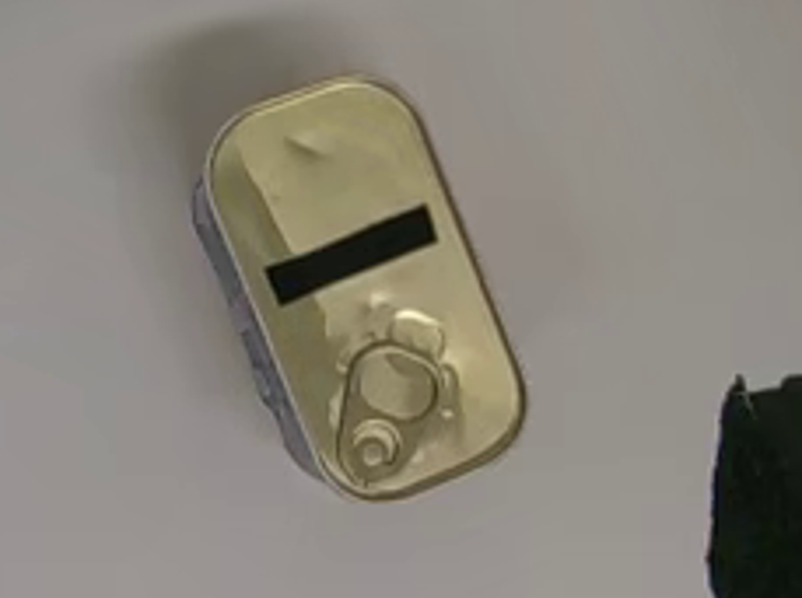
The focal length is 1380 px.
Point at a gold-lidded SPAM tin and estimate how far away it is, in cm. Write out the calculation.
Position in the image: (355, 299)
Opposite edges: (277, 94), (433, 488)
Span in the image = √((433 - 277)² + (488 - 94)²) = 424 px
Physical span ≈ 10.1 cm
Distance = focal length · physical span / span in the image = 1380 · 10.1 / 424 = 32.9 cm
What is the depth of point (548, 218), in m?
0.39
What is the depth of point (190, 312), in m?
0.37
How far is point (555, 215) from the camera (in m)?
0.39
